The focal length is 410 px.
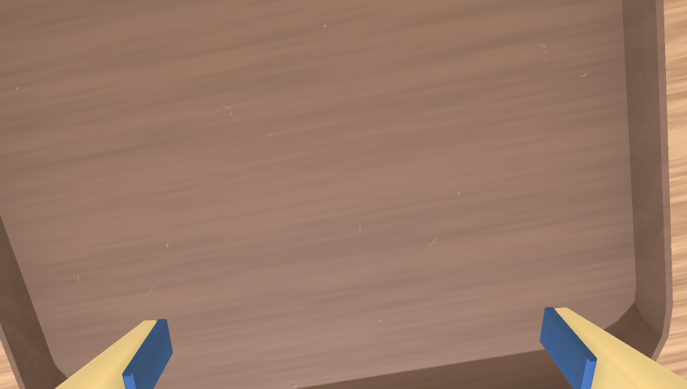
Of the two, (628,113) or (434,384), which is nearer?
(628,113)

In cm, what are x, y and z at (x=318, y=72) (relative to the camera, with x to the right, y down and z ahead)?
(-1.0, -4.8, 16.3)

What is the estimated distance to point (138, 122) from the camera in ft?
0.55

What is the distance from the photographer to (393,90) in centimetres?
16.4

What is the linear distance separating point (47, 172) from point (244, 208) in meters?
0.08

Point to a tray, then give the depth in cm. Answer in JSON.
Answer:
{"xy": [331, 186], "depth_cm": 17.2}

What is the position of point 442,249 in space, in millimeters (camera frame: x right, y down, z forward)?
(43, 23, 177)

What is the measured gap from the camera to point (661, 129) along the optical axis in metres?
0.15

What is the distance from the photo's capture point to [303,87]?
0.16 meters

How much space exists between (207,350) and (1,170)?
116mm

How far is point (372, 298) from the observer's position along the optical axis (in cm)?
18.2

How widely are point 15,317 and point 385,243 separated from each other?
0.16 m

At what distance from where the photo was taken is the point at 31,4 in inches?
6.28

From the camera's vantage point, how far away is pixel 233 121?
0.549 ft

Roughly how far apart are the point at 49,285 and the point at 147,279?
4.4cm

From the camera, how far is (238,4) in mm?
158

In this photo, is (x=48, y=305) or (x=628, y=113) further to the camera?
(x=48, y=305)
